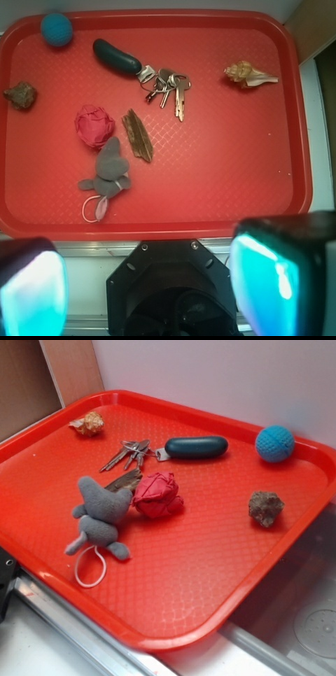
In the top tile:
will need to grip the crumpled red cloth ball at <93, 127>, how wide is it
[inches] 1.9in
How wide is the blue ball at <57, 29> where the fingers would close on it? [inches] 1.6in
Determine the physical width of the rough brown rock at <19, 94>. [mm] 35mm
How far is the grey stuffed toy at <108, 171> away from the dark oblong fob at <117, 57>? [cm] 14.9cm
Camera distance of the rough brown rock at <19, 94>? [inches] 11.4in
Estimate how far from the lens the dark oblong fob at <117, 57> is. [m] 0.292m
